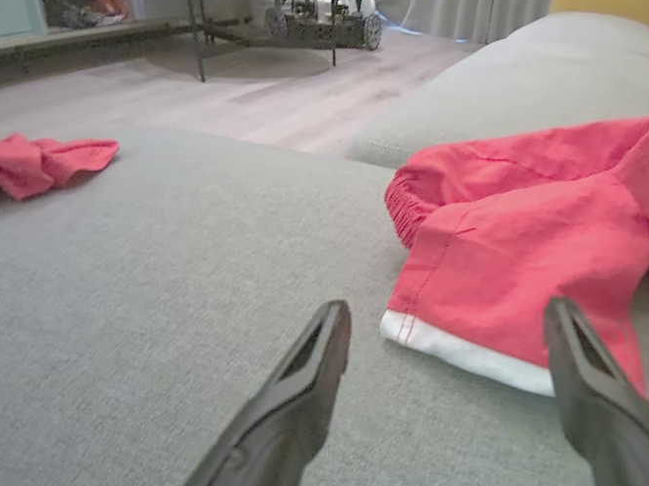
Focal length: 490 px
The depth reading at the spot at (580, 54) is 3.5 ft.
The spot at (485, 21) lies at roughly 10.7 ft from the camera.
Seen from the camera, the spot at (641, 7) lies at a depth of 6.6 ft.
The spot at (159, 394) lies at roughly 0.8 ft from the camera.
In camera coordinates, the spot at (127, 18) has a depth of 7.9 ft.
